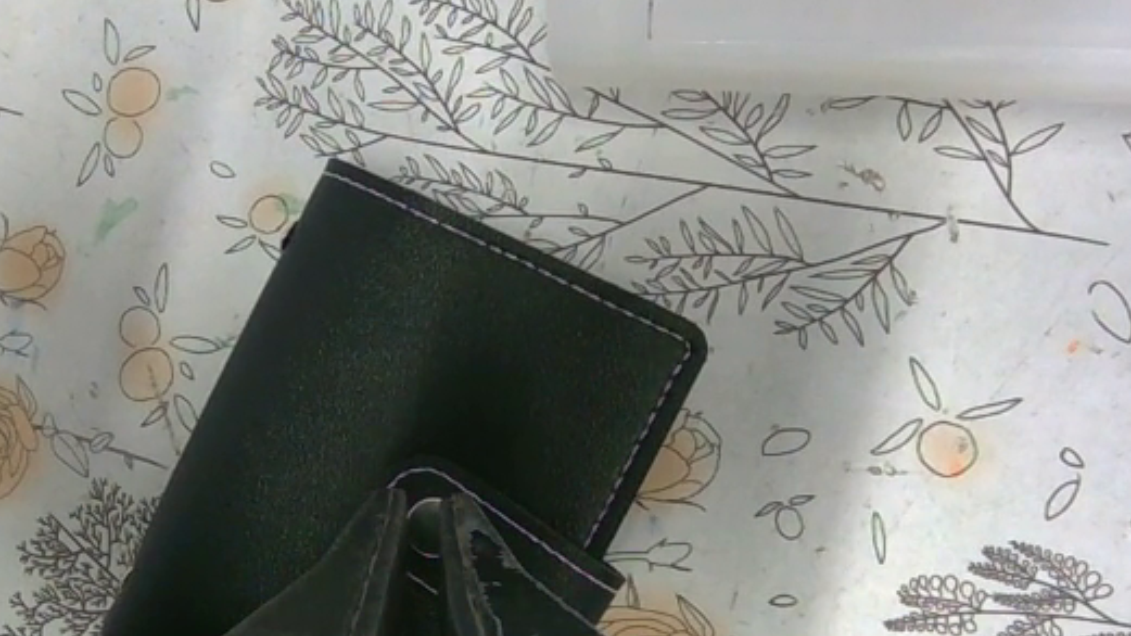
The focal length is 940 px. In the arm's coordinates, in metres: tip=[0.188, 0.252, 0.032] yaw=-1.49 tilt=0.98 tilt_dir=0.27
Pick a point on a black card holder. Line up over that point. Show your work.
Black card holder: pixel (439, 346)
Where the gripper would land: (425, 516)
Offset right in the picture ≈ 0.000 m
Offset up in the picture ≈ 0.028 m
Picture right, in the arm's axes = (cos(yaw), sin(yaw)) = (cos(-1.49), sin(-1.49)) = (0.081, -0.997)
Picture up, in the arm's axes = (-sin(yaw), cos(yaw)) = (0.997, 0.081)
Move = offset right · picture right + offset up · picture up = 0.000 · (0.081, -0.997) + 0.028 · (0.997, 0.081) = (0.028, 0.002) m
Goal = tip + move = (0.188, 0.252) + (0.028, 0.002) = (0.216, 0.254) m
Distance to move = √(0.028² + 0.002²) = 0.028 m
Lined up to begin with (within 0.02 m)? 0.028 ≥ 0.02, so no
